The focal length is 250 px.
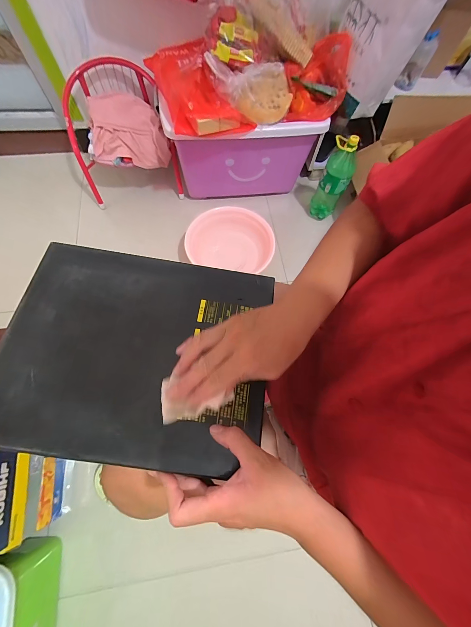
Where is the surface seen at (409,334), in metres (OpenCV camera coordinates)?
(0.150, 0.018, 0.218)

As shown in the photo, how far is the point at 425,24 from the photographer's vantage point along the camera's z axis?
0.653 meters

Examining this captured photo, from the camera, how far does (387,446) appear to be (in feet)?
0.747

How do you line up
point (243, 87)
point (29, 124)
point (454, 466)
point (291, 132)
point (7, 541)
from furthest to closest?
1. point (29, 124)
2. point (291, 132)
3. point (243, 87)
4. point (7, 541)
5. point (454, 466)

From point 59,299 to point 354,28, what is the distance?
1097 mm

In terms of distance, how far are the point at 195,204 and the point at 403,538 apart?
1212mm

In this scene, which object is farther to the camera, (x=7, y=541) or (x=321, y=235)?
(x=321, y=235)

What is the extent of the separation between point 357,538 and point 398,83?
130.3cm

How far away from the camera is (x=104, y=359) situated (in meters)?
0.277

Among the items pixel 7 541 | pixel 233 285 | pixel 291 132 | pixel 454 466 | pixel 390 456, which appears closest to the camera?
pixel 454 466

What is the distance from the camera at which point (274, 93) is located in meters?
0.800

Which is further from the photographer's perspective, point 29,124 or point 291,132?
point 29,124

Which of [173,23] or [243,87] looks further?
[173,23]

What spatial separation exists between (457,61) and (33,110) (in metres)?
1.843

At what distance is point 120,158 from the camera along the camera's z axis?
36.72 inches

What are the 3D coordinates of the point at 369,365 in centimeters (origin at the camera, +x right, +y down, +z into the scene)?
(13.1, 5.1, 24.9)

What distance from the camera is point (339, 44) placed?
785 millimetres

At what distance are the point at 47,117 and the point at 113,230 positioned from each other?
2.275 feet

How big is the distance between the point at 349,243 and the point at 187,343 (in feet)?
0.702

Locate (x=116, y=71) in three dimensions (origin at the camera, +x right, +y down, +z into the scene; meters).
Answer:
(-0.470, -0.962, 1.010)

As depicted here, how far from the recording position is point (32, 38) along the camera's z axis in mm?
927

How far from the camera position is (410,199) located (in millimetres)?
256

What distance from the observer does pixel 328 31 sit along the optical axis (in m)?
0.893
